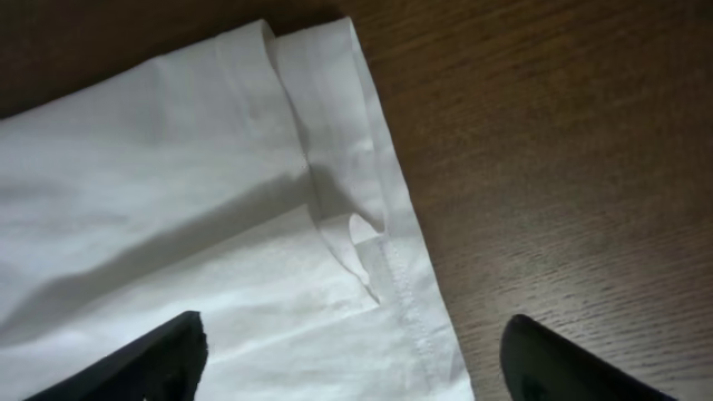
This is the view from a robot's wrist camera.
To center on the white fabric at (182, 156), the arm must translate left.
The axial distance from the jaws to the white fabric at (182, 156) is 8.2 centimetres.
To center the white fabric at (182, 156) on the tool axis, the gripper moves 7.7 centimetres to the left and 2.2 centimetres up.
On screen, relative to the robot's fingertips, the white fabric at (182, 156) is higher.
